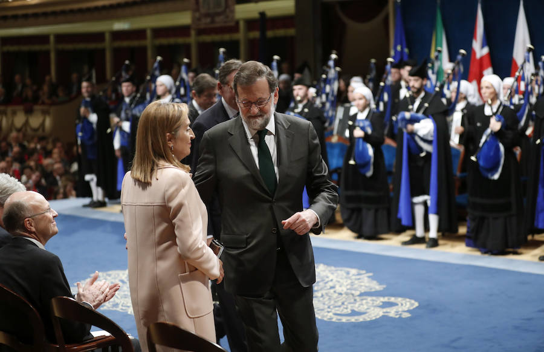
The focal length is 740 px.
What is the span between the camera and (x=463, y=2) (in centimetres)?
1105

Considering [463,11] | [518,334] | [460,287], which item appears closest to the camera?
[518,334]

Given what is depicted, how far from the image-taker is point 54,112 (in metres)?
17.0

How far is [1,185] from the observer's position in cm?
349

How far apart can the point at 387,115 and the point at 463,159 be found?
1.65m

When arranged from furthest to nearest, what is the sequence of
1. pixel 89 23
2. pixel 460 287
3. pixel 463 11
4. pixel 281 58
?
pixel 89 23, pixel 281 58, pixel 463 11, pixel 460 287

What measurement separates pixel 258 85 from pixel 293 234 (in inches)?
24.6

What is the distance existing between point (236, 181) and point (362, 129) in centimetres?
492

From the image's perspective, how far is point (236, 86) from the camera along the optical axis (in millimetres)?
2957

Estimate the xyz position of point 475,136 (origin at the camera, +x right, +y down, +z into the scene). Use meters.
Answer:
(1.98, -0.39, 7.19)

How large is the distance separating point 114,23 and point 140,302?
54.1 ft

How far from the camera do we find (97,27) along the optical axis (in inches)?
733

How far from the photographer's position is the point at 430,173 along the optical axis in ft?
24.5

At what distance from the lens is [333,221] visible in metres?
9.29

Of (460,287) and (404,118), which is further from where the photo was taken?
(404,118)

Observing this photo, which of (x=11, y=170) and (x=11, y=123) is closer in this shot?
(x=11, y=170)

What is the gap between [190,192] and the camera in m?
2.68

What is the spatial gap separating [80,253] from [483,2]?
685 centimetres

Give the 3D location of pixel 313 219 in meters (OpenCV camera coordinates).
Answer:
(0.16, 0.17, 2.87)

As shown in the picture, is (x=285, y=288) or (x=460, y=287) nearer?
(x=285, y=288)

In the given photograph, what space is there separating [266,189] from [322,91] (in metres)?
7.32

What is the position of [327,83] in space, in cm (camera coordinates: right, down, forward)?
(76, -126, 1011)

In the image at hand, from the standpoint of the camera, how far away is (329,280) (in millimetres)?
6188
